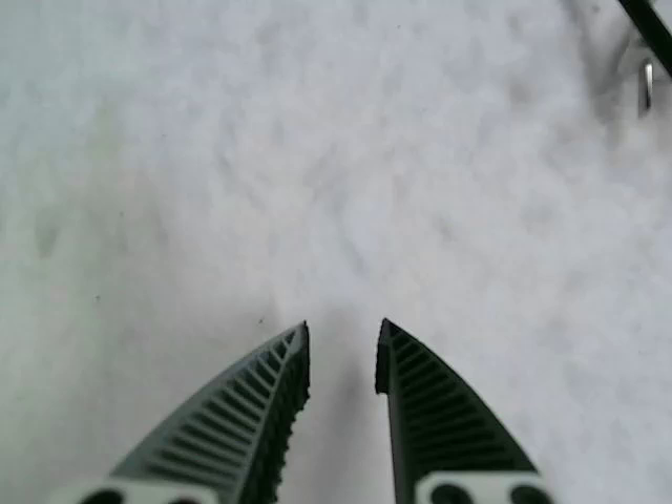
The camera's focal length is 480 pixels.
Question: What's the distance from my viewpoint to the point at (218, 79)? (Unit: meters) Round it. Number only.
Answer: 0.14

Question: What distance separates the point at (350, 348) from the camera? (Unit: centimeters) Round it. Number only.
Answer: 12

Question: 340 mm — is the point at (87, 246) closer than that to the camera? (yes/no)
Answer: Yes

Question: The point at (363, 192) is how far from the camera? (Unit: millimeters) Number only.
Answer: 129

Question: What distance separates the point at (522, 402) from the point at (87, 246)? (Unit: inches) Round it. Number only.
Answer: 5

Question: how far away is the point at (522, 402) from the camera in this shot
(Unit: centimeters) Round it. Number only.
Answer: 12

